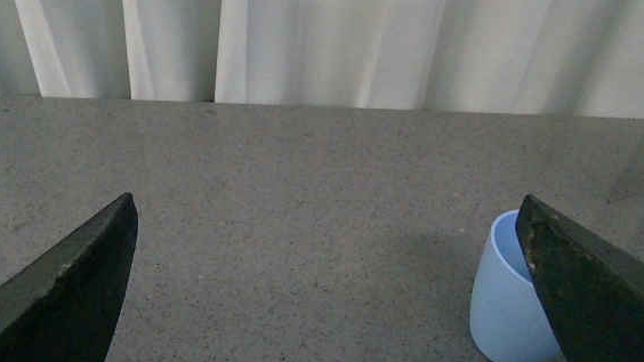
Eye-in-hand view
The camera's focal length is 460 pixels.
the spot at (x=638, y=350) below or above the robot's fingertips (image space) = below
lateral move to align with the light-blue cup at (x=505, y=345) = right 15 centimetres
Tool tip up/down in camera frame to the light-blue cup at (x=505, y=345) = down
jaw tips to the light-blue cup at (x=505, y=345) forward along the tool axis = 12 centimetres
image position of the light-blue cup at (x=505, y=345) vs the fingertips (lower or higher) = lower
